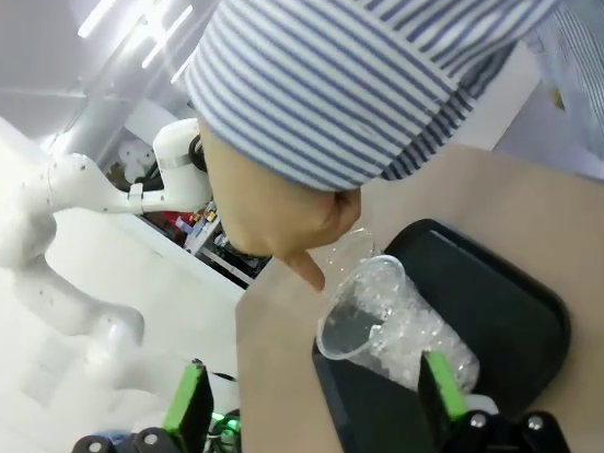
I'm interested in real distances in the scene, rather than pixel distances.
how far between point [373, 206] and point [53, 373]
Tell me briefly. Estimated: 84.6 inches.
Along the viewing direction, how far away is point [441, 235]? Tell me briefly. Roughly 20.9 inches.
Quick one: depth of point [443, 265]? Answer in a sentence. It's 19.3 inches away.
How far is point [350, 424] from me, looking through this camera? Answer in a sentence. I'd say 17.2 inches.
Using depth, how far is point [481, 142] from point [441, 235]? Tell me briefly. Estimated: 89.2 inches.
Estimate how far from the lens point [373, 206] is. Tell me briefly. Around 32.2 inches.
